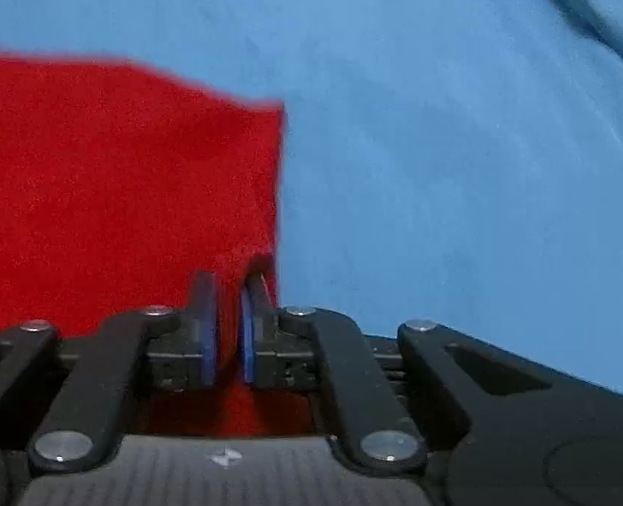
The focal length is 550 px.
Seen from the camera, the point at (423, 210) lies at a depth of 0.224 metres.
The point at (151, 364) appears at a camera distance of 0.091 metres.
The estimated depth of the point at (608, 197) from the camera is 0.245 metres.
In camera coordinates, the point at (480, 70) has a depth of 0.297 metres.
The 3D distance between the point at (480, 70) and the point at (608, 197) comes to 0.106 metres.
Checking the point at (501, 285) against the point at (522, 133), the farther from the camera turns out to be the point at (522, 133).
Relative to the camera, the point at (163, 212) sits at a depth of 0.171 metres.
